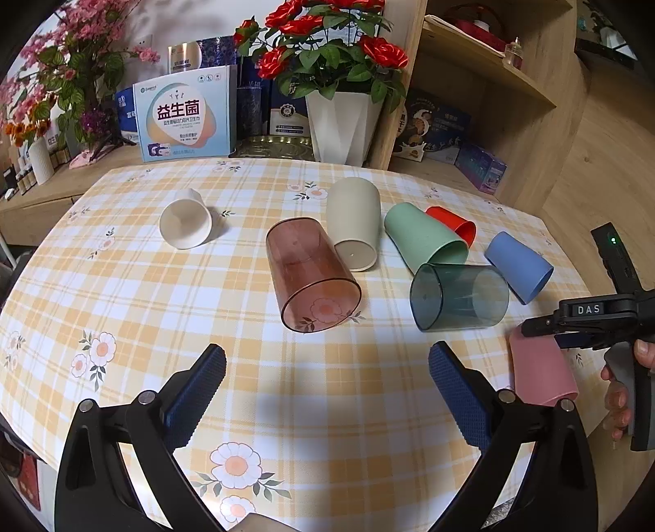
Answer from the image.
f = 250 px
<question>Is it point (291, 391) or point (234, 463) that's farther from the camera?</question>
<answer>Between point (291, 391) and point (234, 463), the more distant from the lens is point (291, 391).</answer>
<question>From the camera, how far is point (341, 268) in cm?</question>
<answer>The camera depth at point (341, 268) is 20.3cm.</answer>
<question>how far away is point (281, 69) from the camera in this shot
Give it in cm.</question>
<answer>In camera coordinates, point (281, 69) has a depth of 33.6cm.</answer>
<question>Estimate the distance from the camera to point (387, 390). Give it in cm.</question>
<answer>The distance from the camera to point (387, 390) is 19.7cm.</answer>
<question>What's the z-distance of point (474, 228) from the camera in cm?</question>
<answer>Looking through the camera, point (474, 228) is about 31.1cm away.</answer>
